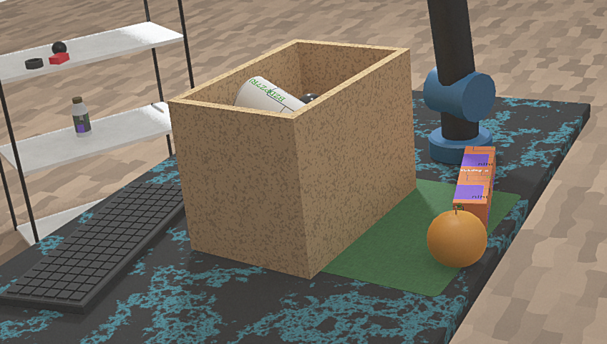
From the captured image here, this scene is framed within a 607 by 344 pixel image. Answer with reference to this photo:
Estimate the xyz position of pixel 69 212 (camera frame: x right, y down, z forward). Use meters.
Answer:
(-0.761, 0.131, 2.862)

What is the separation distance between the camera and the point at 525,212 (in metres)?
1.28

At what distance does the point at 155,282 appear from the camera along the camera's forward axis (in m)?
1.17

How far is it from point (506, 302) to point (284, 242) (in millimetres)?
1180

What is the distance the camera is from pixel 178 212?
1330 mm

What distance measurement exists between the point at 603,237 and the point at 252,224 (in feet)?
5.06

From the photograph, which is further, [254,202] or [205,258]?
[205,258]

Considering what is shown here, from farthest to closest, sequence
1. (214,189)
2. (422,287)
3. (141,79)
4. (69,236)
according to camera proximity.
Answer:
(141,79)
(69,236)
(214,189)
(422,287)

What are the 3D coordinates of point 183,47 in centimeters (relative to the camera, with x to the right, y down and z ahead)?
(-63.5, -65.8, 467.2)

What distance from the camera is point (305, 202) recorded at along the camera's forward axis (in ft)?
3.59

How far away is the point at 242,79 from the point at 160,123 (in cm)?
153.5

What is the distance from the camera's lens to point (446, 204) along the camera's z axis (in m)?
1.29

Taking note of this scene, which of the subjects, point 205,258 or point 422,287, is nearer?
point 422,287

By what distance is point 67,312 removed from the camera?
1.11 meters

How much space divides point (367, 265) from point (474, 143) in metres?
0.36

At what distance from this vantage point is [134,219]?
1.31 meters

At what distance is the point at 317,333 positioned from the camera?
1.02m
